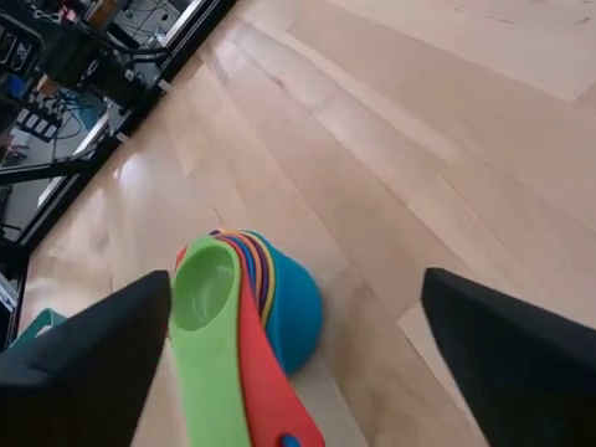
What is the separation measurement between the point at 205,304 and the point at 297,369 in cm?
6.7

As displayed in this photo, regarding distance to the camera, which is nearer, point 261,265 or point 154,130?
point 261,265

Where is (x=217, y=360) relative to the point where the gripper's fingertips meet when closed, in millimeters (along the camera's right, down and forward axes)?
(-38, 45, 74)

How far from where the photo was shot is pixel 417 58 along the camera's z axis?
0.29m

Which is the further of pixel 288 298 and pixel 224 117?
pixel 224 117

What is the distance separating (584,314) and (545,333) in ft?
0.36

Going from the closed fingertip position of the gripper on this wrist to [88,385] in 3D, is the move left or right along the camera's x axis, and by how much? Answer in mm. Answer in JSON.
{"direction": "left", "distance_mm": 34}

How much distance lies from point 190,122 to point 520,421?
478 mm

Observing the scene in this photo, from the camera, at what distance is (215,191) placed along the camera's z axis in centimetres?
38.7

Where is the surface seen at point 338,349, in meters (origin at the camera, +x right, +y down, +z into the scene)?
(0.022, 0.071, 0.229)

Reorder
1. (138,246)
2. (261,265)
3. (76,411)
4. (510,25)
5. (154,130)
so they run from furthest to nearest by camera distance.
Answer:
1. (154,130)
2. (138,246)
3. (510,25)
4. (261,265)
5. (76,411)

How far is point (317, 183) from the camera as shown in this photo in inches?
11.95

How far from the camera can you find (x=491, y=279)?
0.19 m

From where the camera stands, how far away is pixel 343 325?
0.23m

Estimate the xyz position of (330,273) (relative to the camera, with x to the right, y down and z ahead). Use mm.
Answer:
(20, 31, 256)

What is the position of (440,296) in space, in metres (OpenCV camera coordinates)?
(0.035, 0.018, 0.103)

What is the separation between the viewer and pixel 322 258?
26.6 cm

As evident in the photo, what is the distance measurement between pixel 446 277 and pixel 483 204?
0.12m

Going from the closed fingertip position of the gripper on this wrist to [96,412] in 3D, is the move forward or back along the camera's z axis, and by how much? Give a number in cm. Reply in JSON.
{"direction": "back", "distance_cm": 4.5}

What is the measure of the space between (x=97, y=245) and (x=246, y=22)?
350 mm

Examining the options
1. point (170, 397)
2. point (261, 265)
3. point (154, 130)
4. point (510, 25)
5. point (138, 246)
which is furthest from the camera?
point (154, 130)

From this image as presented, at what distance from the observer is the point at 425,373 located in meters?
0.19

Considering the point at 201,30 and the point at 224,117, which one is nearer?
the point at 224,117

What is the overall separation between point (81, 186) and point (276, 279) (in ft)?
1.85

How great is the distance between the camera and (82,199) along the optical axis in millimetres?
630

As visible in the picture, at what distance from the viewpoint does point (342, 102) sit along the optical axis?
0.33 metres

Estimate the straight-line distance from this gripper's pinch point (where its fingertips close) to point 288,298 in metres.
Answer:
0.11
